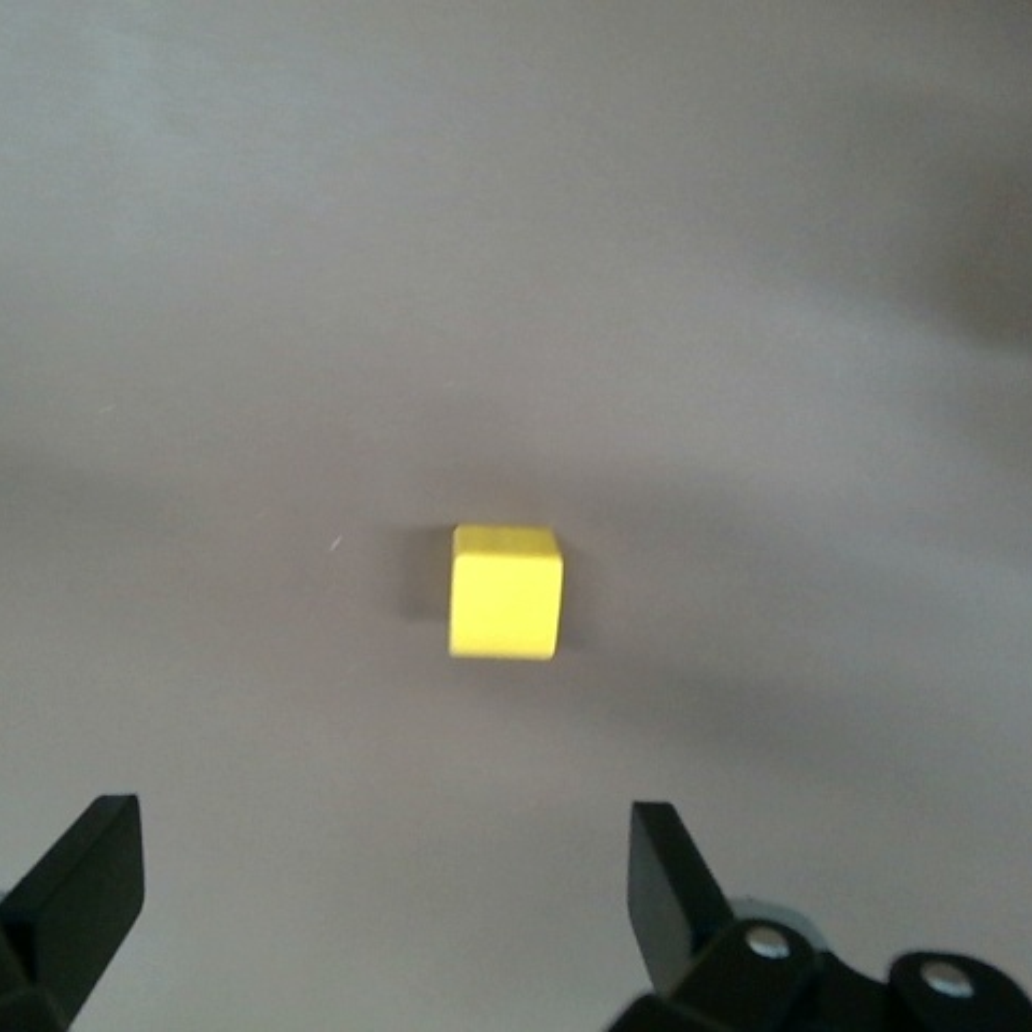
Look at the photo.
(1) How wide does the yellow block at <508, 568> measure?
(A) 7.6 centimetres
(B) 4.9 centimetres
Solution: B
